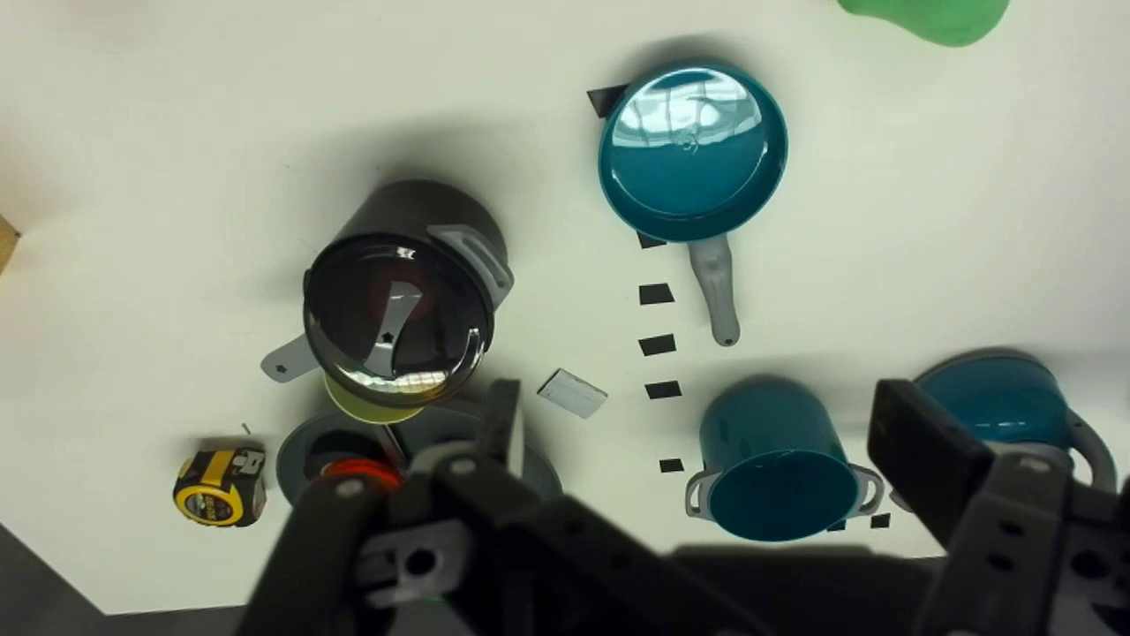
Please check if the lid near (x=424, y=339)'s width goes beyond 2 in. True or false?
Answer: true
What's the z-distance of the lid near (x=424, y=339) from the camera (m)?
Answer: Roughly 0.408 m.
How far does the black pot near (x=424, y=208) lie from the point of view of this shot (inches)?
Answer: It's roughly 15.4 in from the lens.
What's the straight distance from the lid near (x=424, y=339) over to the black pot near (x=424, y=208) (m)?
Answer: My estimate is 0.082 m.
